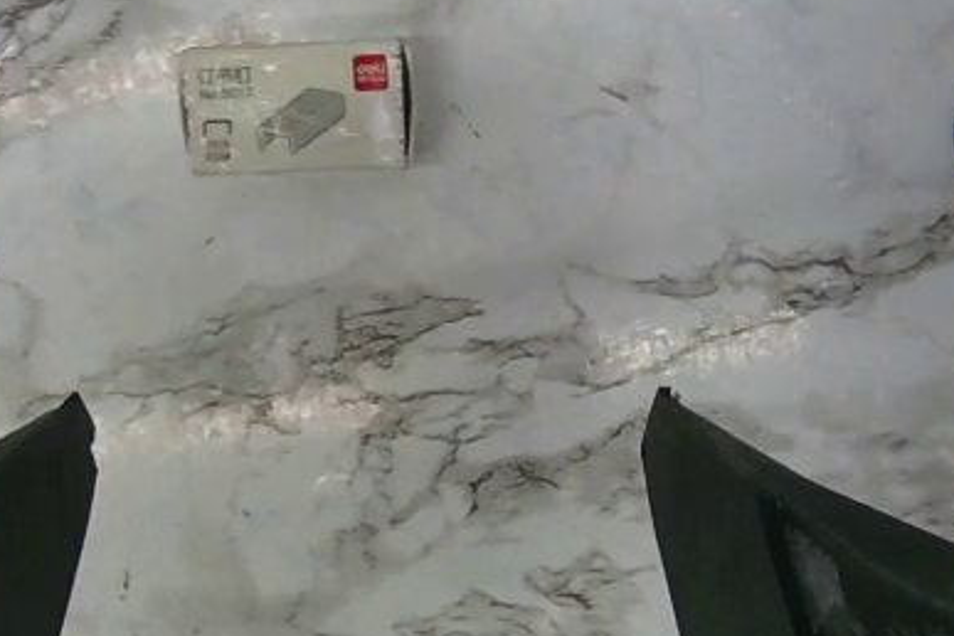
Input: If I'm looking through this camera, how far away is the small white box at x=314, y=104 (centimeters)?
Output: 23.4 centimeters
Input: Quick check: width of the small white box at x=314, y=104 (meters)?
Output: 0.029 meters
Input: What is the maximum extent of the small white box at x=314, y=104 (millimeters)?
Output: 56 millimeters
